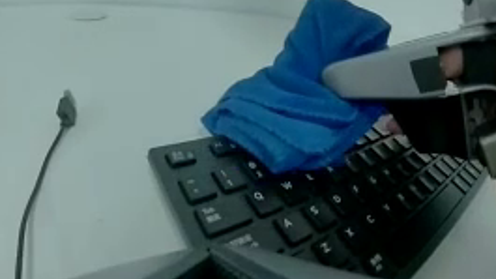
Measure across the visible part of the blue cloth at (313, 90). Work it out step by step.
Real size ~ 7.5 cm
Edge pixels: (277, 58), (361, 132)
Size in pixels = sqrt((361 - 277)**2 + (132 - 58)**2) = 112 px
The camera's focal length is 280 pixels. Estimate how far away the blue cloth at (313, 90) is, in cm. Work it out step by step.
Distance from the camera = focal length * real size / size in pixels = 280 * 7.5 / 112 = 18.8 cm
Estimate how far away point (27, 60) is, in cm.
27.4
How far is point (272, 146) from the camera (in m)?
0.16
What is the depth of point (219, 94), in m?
0.27
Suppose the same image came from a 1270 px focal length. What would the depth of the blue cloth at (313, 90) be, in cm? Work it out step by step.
Distance from the camera = focal length * real size / size in pixels = 1270 * 7.5 / 112 = 85.0 cm
